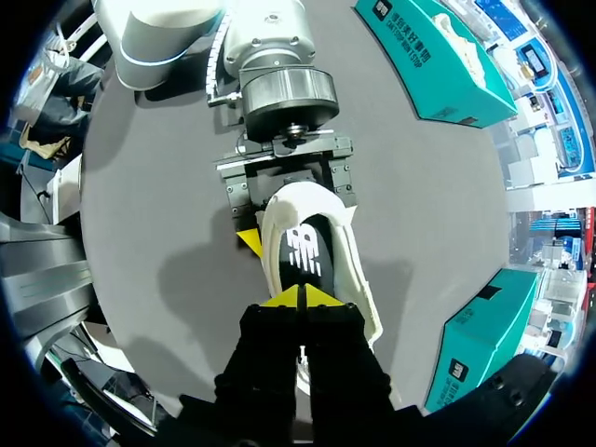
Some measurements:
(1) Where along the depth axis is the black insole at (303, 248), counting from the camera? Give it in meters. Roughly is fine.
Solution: 0.19 meters
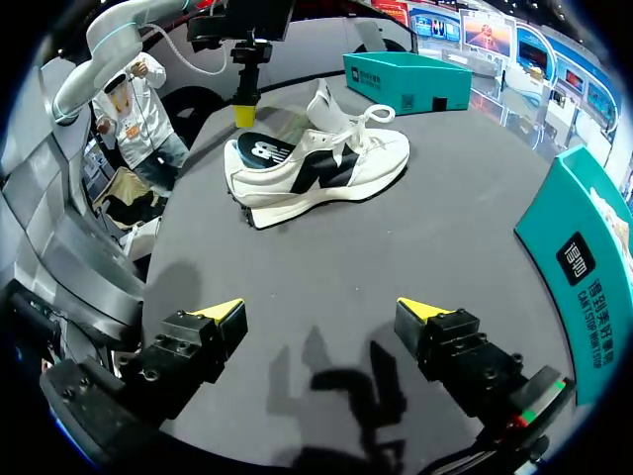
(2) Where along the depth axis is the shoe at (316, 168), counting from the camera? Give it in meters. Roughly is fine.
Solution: 0.26 meters
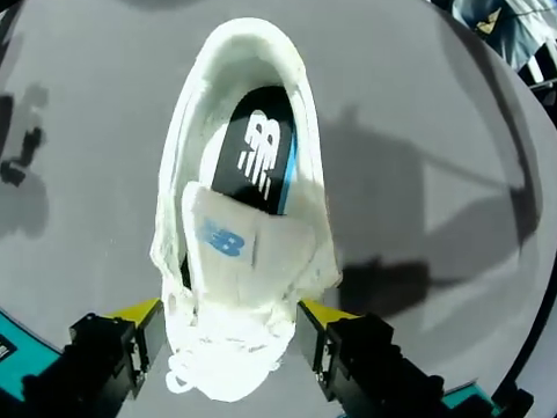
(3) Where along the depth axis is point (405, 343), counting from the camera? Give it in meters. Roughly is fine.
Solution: 0.24 meters
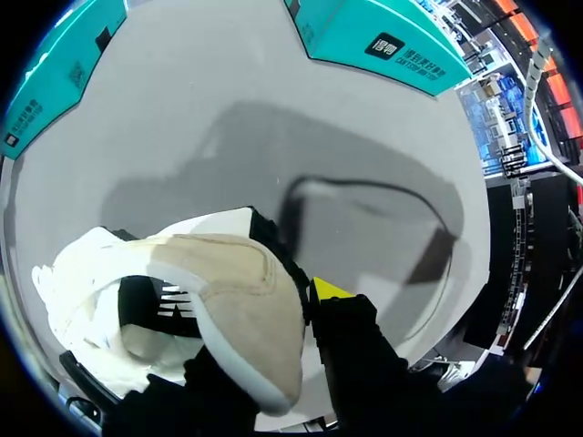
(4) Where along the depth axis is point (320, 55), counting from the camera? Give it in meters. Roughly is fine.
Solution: 0.23 meters
